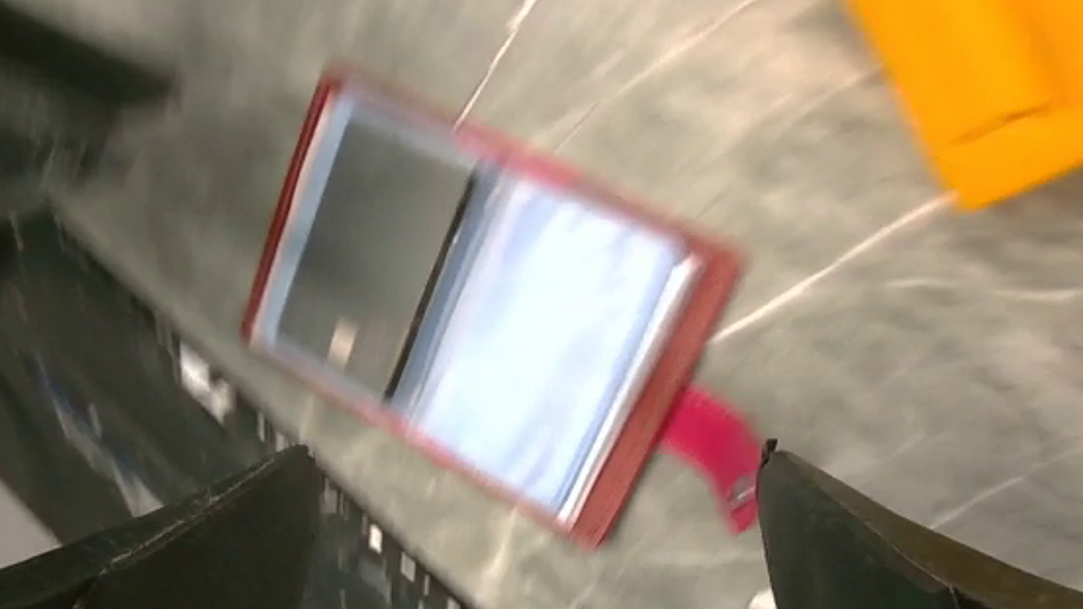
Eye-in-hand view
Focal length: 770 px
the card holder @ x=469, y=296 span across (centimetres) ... 10
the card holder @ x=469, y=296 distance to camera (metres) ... 0.25
